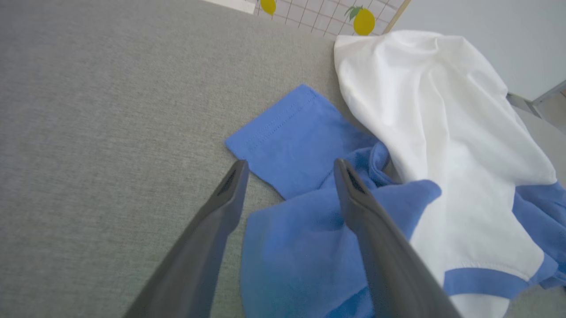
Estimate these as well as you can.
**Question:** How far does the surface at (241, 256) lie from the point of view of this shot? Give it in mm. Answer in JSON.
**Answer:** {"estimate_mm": 138}

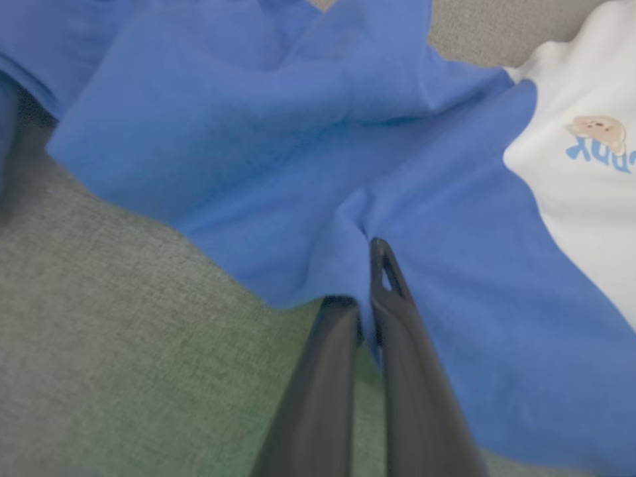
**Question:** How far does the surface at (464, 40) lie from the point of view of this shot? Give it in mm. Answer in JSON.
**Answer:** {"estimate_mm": 153}

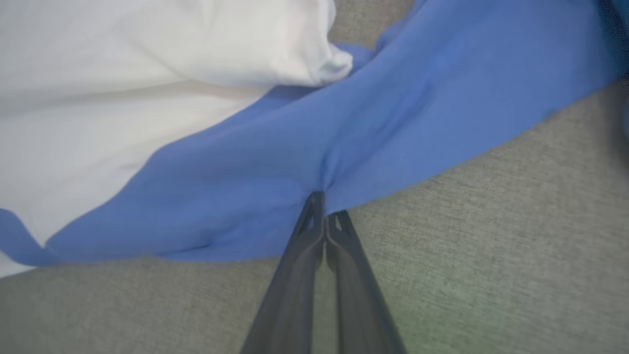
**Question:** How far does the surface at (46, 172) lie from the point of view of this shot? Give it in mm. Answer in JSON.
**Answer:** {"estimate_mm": 125}

